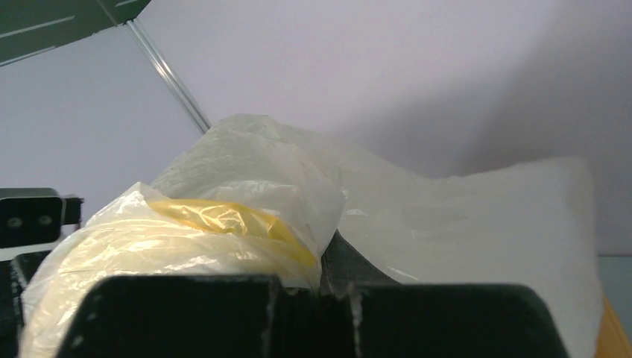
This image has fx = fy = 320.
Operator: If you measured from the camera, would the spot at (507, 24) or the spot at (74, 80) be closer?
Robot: The spot at (507, 24) is closest.
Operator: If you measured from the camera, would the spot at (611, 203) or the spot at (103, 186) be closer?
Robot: The spot at (611, 203) is closest.
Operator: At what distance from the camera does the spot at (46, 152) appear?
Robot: Maybe 70.6 centimeters.
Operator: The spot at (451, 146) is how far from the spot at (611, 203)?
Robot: About 32.1 centimeters apart.
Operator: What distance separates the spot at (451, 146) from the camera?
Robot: Maybe 70.8 centimeters.
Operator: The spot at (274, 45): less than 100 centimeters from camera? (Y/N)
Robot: Y
